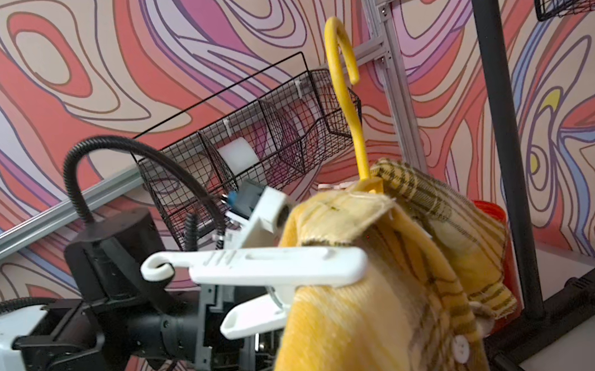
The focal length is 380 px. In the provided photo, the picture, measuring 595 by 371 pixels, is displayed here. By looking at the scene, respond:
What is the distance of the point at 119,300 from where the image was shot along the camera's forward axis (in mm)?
295

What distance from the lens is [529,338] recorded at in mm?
480

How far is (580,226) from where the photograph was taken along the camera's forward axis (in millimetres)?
621

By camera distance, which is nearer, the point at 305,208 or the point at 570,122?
the point at 305,208

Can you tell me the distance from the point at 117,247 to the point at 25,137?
0.441 m

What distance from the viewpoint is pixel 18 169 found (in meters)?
0.596

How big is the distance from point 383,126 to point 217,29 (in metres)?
0.398

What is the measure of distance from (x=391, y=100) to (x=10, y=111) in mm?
706

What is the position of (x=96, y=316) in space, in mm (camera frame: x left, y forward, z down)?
(168, 300, 103)

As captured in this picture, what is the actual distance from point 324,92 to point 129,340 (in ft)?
1.894

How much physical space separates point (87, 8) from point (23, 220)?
0.333 m

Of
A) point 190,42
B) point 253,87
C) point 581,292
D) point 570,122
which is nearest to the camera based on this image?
point 581,292

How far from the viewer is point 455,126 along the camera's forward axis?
0.778 metres

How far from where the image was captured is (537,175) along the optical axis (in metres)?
0.659

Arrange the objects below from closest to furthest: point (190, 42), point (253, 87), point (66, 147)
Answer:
point (66, 147), point (190, 42), point (253, 87)

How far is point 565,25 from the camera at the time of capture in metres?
0.546

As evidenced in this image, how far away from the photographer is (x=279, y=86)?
0.752 m

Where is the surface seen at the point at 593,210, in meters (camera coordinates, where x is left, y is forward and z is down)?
(-0.462, 0.593, 0.039)

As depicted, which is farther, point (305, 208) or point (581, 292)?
point (581, 292)

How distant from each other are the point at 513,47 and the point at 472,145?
189mm

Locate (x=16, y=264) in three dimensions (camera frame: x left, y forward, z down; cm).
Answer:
(46.9, 60.5, 12.5)

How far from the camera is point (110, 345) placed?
0.300m

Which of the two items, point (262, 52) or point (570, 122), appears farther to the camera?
point (262, 52)
